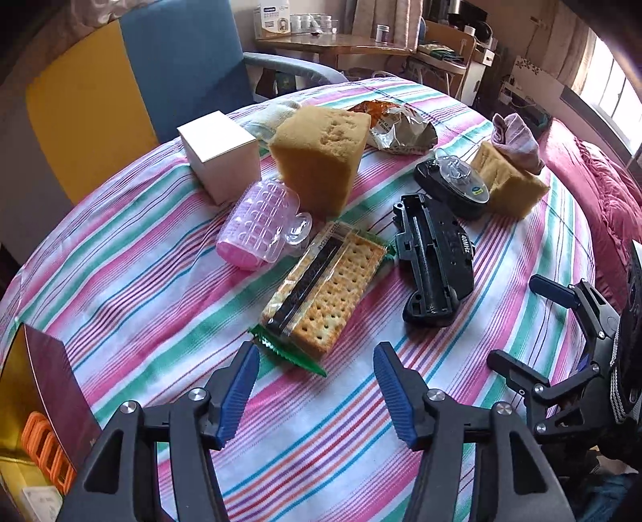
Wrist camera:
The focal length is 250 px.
* **deeper object, the white box at pixel [219, 155] vs the big yellow sponge at pixel [321, 157]:** the white box
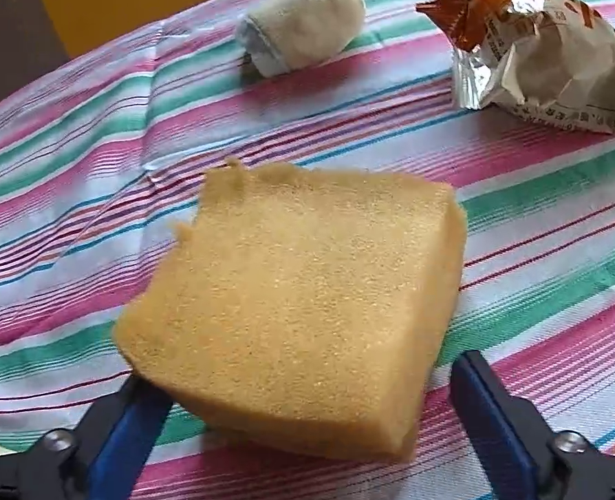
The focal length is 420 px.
* **deeper object, the surface at [111, 112] vs the surface at [305, 411]:** the surface at [111, 112]
